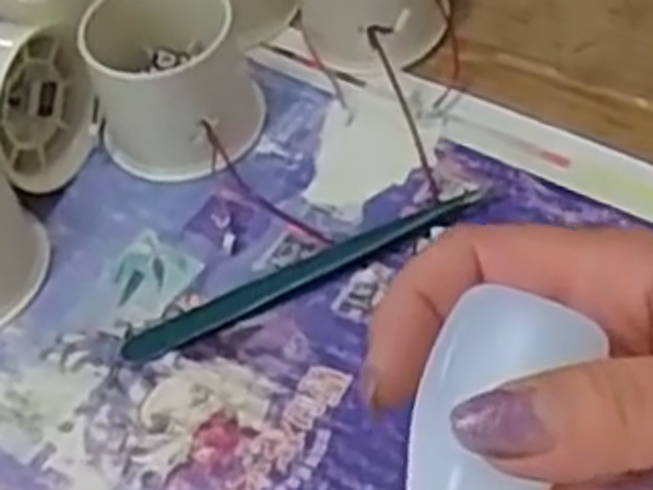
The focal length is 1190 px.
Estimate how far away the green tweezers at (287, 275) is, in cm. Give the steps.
Opposite edges: (122, 355), (483, 195)
Real span across the view ~ 12.6 cm
Span in the image = sqrt((483 - 122)**2 + (355 - 195)**2) = 395 px
Distance from the camera = focal length * real span / span in the image = 1190 * 12.6 / 395 = 38.0 cm
